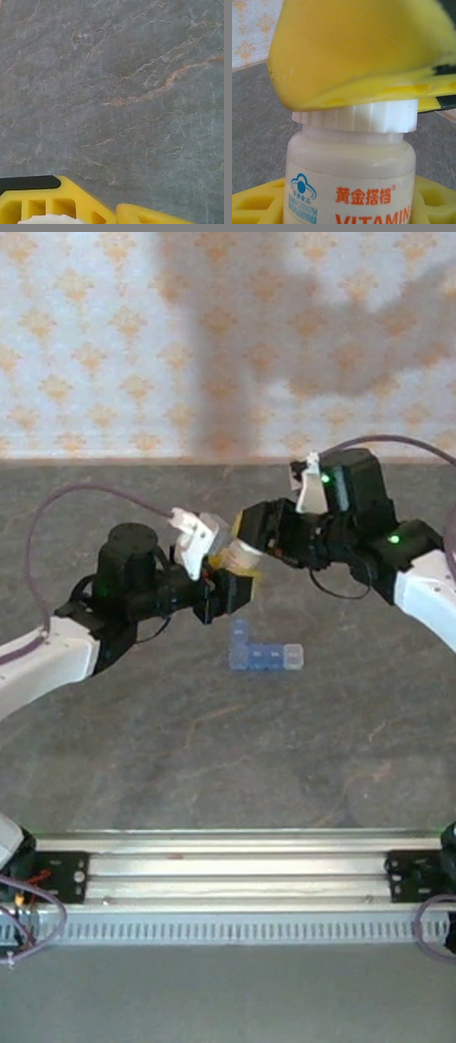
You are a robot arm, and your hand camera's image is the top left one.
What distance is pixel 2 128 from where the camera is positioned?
22.53 inches

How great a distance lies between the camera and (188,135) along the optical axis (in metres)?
0.346

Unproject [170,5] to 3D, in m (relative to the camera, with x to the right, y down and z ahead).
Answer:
(0.068, -0.127, 0.386)

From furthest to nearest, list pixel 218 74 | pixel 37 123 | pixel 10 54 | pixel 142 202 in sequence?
pixel 10 54 → pixel 37 123 → pixel 142 202 → pixel 218 74

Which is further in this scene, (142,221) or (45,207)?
(45,207)

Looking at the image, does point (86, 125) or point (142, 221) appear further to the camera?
point (86, 125)

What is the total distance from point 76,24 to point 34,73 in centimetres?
11.7

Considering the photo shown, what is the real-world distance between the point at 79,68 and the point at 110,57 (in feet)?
0.188

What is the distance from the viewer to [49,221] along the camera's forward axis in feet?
0.260

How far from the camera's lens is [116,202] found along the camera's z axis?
1.267 ft

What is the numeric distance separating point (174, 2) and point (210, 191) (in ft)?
0.708

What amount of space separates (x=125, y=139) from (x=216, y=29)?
158 millimetres

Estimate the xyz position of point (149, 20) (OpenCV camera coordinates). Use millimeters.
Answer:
(46, -115, 400)

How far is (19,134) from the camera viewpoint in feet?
1.754

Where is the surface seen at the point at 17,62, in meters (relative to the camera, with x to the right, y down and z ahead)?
(-0.182, -0.095, 0.579)

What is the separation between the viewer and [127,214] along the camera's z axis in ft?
0.277

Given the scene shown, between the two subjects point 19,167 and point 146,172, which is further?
point 19,167

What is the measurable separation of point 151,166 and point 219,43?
5.86 inches

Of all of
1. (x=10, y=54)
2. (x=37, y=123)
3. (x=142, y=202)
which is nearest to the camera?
(x=142, y=202)

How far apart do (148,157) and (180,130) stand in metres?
0.048

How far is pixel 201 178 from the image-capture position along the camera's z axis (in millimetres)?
330

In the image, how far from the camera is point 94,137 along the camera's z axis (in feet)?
1.397

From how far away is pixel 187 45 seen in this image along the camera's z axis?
0.363m
